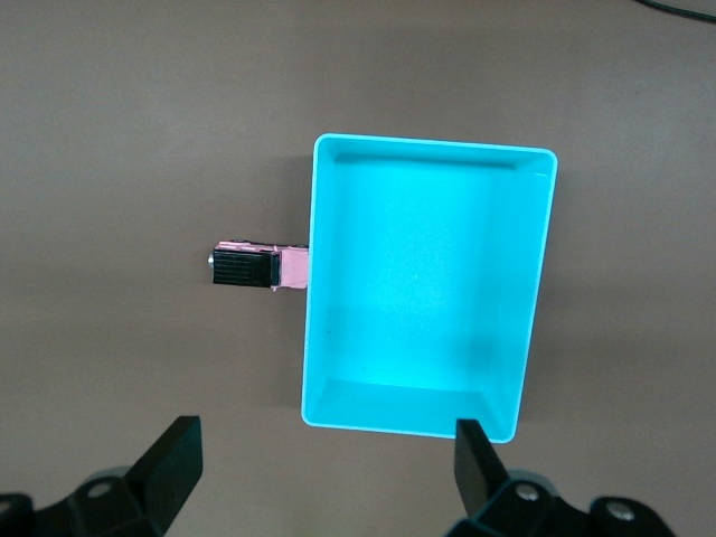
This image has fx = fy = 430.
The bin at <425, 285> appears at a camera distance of 55.3 cm.
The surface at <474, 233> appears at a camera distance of 53.8 cm.
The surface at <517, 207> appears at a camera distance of 49.7 cm.
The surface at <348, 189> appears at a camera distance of 53.8 cm.
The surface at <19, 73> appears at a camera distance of 53.6 cm.
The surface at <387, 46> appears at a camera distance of 50.6 cm.
